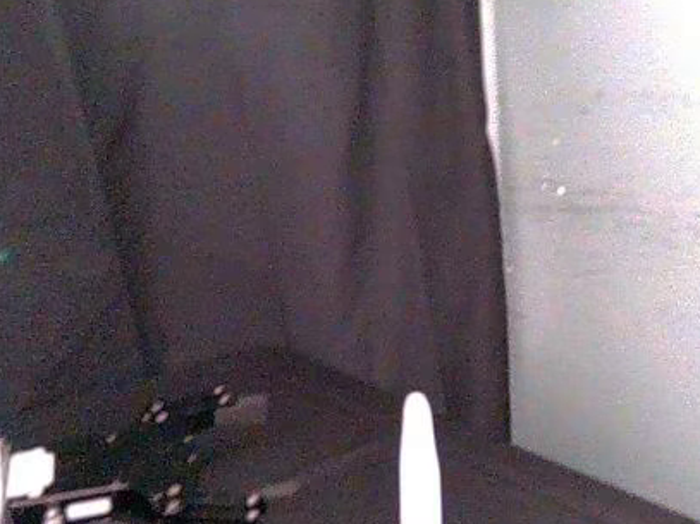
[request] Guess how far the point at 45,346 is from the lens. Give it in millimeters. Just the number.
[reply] 802
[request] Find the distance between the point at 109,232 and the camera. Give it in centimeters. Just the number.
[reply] 81.8
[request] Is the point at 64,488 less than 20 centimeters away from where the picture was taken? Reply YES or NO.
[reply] NO
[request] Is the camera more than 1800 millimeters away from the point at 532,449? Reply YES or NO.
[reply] NO
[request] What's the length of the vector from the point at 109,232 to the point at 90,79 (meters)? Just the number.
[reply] 0.174
